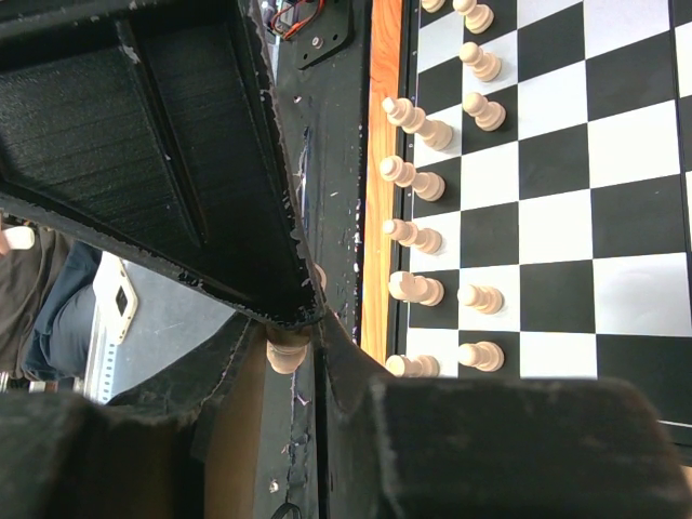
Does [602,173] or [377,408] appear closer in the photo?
[377,408]

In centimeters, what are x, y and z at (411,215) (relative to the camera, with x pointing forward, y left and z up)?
(31.3, -4.2, 2.9)

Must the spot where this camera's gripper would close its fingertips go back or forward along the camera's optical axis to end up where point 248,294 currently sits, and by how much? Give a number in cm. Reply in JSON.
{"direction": "back", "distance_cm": 3.8}

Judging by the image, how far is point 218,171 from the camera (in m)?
0.097

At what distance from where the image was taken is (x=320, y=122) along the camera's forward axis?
427 millimetres

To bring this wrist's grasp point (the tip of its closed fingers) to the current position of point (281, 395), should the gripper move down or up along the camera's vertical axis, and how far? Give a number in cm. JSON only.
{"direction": "down", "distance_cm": 9.9}

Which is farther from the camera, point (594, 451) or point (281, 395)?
point (281, 395)

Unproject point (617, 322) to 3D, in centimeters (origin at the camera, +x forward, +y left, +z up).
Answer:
(22.1, -12.3, -2.9)

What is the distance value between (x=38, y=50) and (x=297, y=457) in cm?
35.4

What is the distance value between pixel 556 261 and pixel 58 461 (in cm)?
24.8

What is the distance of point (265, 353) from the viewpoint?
0.133 m

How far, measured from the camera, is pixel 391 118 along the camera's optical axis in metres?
0.272

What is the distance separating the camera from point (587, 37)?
0.833 ft

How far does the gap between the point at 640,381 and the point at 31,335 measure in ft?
3.671

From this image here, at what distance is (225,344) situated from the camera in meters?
0.101

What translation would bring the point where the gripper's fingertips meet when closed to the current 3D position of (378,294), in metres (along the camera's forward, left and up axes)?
(0.197, -0.042, -0.009)

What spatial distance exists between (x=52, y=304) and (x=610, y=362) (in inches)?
42.21

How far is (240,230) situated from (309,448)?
0.996 feet

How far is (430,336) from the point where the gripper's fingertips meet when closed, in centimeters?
15.6

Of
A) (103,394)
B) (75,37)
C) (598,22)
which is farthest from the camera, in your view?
(103,394)

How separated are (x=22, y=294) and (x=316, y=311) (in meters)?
1.110

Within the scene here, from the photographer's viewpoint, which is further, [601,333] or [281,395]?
[281,395]

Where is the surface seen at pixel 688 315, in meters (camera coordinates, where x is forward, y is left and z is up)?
(0.205, -0.142, -0.023)

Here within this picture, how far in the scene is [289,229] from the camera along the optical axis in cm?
10.7

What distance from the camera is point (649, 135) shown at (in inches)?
8.89

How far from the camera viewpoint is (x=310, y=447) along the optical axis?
1.193 ft

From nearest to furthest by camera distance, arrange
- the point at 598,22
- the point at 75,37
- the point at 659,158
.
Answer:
the point at 75,37 → the point at 659,158 → the point at 598,22
